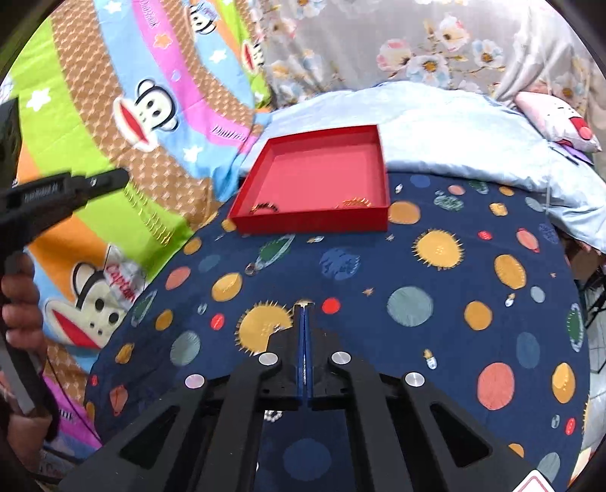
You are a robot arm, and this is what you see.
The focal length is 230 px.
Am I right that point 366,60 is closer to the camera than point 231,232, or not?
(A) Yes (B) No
B

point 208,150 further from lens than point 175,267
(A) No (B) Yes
B

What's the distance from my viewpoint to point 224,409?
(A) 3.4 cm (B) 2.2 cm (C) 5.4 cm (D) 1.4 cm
C

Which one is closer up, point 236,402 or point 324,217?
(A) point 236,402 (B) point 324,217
A

